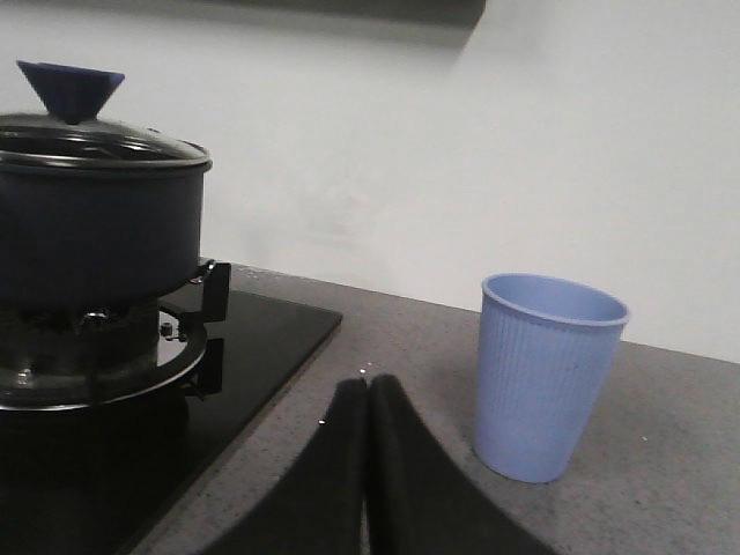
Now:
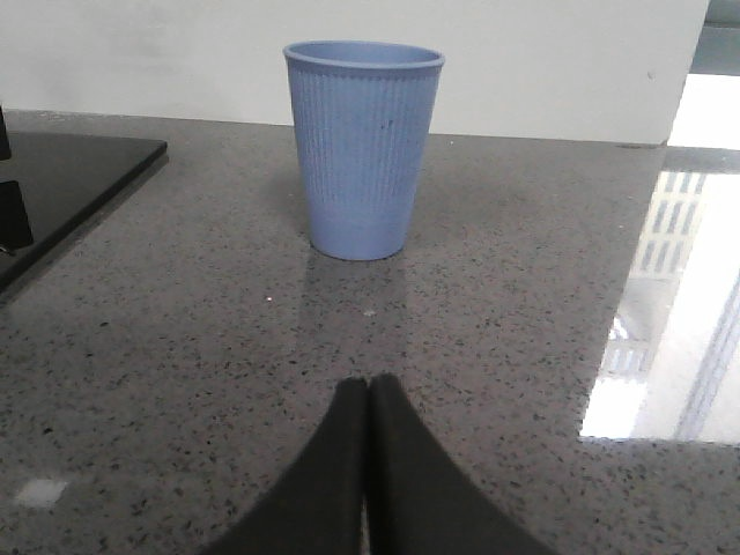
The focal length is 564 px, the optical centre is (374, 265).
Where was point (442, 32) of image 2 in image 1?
[603, 244]
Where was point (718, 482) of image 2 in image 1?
out of view
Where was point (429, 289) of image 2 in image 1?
[594, 531]
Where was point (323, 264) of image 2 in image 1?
[486, 478]
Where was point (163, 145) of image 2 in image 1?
[339, 318]
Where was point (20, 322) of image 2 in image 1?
[231, 493]
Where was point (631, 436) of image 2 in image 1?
out of view
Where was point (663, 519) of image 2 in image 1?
out of view
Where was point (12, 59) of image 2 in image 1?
[228, 223]
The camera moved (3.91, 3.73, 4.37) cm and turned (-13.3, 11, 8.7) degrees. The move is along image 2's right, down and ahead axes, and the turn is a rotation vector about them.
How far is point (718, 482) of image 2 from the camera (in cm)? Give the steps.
Match in image 1: out of view, so can't triangulate
Estimated depth ≈ 19.3 cm
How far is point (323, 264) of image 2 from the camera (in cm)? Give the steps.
Match in image 1: (486, 478)
Lens distortion: small
Without the rotation = (486, 478) rotated by (13.3, -11, -8.7) degrees = (392, 326)
Shift in x = 392 − 323 = 69 px
Pixels from centre = 392 − 374 = 18 px
Depth = (focal length × move right − pixels from centre × move ahead) / shift = (564 × 3.91 − 18 × 4.37) / 69 = (2205.24 − 78.66) / 69 = 2126.58 / 69 = 30.8 cm
